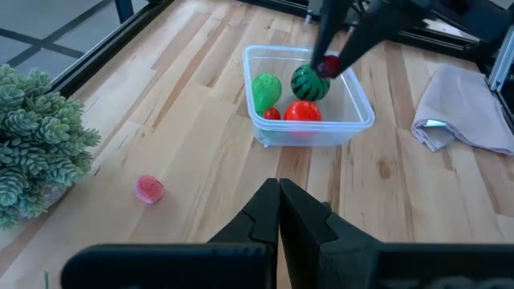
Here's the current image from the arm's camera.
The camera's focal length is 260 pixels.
Query: Is the straight-line separation between the green fruit near (267, 87) and the gripper's fingertips at most 100 mm?
(A) Yes
(B) No
Result: (B)
Query: Can you tell me which way the gripper should slide sideways to avoid the striped green melon ball?
(A) left
(B) right
Result: (A)
Query: To steer the gripper away from the striped green melon ball, which vertical direction in the image is correct?
(A) up
(B) down
Result: (B)
